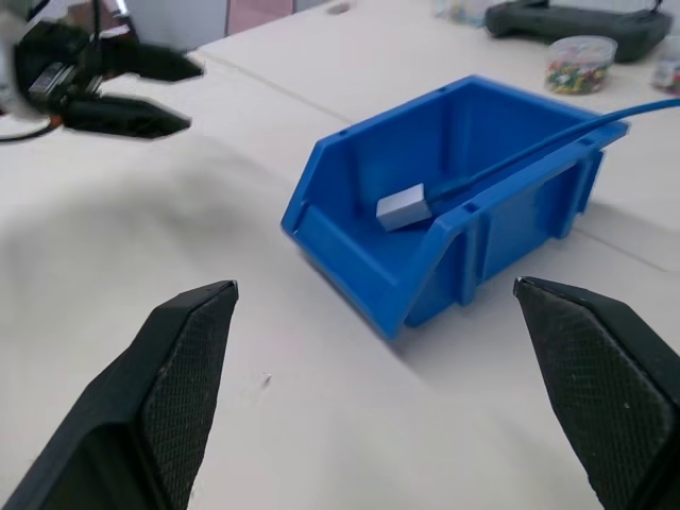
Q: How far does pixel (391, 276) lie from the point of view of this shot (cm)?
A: About 21.8 cm
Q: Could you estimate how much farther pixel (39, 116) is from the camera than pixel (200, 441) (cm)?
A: About 19.9 cm
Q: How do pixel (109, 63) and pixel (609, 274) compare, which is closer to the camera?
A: Pixel (609, 274)
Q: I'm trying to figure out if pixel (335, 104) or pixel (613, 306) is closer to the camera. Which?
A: Pixel (613, 306)
